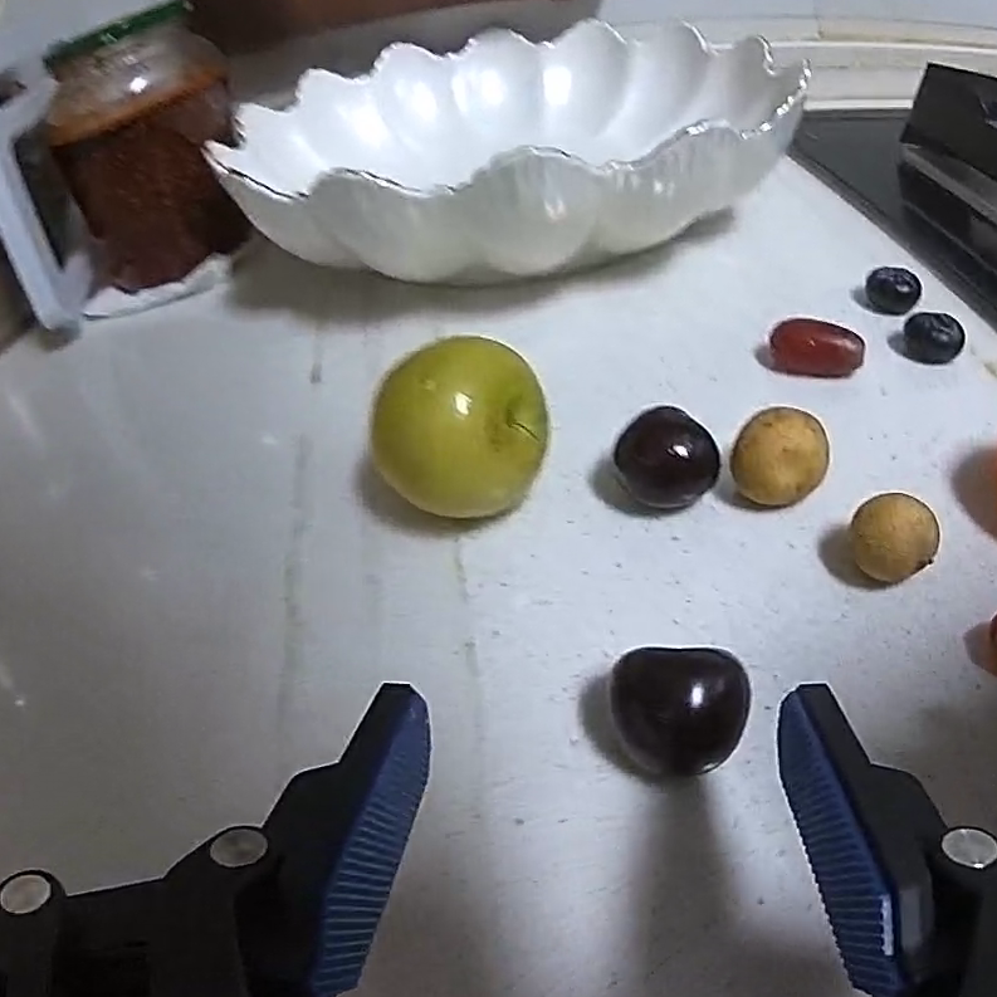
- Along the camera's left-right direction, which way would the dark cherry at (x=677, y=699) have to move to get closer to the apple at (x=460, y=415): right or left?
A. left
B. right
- A
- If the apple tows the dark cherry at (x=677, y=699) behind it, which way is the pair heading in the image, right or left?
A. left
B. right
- A
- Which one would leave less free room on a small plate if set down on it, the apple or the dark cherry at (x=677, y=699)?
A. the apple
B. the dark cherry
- A
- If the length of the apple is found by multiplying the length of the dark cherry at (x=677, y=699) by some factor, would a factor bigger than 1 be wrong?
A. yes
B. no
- B
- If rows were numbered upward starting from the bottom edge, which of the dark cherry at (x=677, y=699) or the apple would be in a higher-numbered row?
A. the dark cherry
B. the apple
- B
